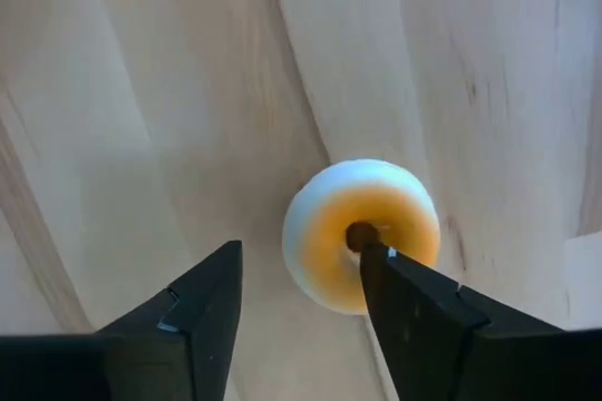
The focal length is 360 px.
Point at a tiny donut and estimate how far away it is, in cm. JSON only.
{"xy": [362, 236], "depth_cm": 11.2}
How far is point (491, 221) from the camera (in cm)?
12.8
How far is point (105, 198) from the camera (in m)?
0.122
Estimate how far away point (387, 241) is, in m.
0.113
